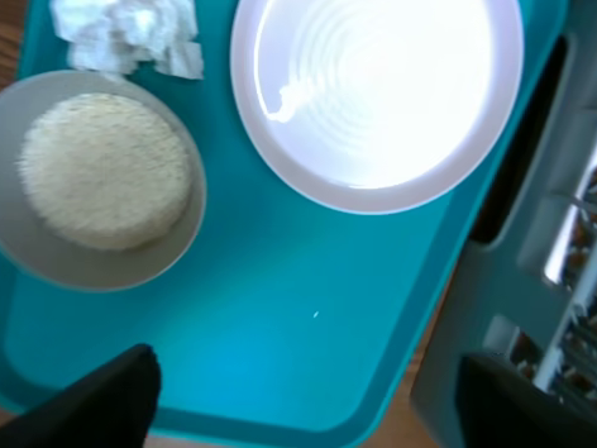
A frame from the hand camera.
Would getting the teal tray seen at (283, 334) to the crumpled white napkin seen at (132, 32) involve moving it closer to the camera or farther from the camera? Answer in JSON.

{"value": "closer"}

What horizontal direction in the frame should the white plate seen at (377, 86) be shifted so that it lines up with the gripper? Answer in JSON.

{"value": "left"}

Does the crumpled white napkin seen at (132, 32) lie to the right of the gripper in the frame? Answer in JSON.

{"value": false}

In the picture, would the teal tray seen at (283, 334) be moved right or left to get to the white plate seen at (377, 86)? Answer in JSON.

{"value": "right"}

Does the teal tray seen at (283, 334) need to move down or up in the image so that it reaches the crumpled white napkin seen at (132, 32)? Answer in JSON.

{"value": "up"}

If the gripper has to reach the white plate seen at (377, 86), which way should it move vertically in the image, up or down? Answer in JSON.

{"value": "up"}

